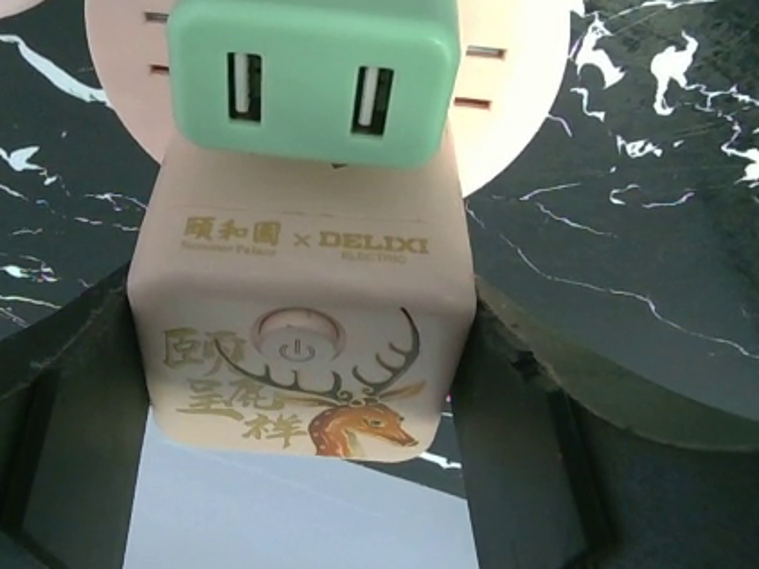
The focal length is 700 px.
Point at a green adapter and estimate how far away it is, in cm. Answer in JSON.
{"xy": [313, 24], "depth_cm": 9.1}
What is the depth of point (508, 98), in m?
0.146
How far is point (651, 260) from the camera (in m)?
0.219
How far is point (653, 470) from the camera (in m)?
0.058
